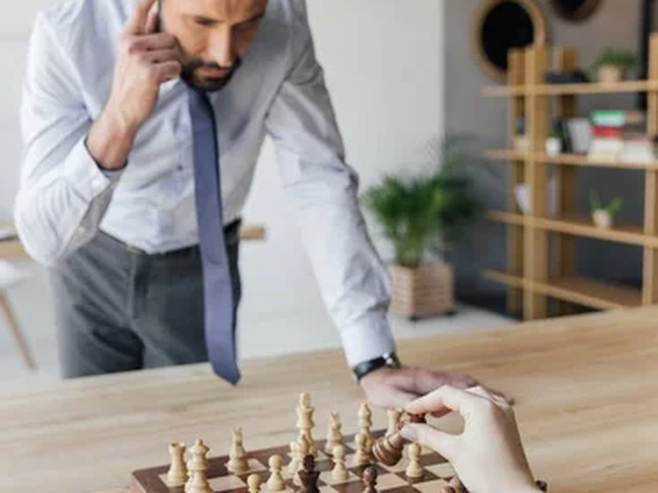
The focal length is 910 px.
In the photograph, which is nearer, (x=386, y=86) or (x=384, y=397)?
(x=384, y=397)

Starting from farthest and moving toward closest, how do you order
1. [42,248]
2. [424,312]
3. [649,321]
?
[424,312] → [649,321] → [42,248]

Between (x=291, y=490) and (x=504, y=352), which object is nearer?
(x=291, y=490)

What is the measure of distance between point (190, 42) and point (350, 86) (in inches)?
167

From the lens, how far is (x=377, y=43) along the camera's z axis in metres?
5.61

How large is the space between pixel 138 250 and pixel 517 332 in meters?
0.77

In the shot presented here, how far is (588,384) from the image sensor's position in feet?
4.75

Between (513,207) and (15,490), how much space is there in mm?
4893

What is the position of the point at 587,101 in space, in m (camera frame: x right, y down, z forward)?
(1.72, -0.97, 6.19)

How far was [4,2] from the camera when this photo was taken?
479 cm

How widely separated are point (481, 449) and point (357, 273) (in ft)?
2.63

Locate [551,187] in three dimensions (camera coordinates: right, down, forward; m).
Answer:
(1.32, -0.35, 5.51)

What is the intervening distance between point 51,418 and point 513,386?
2.31ft

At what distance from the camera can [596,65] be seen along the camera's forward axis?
5.35m

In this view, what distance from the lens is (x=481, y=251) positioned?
6.16m

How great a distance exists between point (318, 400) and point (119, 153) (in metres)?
0.49

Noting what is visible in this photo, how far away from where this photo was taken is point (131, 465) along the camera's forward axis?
112 centimetres

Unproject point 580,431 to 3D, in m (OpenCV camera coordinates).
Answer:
(0.34, 0.25, 1.24)

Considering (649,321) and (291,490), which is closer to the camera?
(291,490)

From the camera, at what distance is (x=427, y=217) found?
5.37 meters

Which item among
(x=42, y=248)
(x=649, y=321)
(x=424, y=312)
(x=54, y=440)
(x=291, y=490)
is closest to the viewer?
(x=291, y=490)

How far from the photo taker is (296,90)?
172 centimetres

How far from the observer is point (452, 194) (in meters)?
5.58
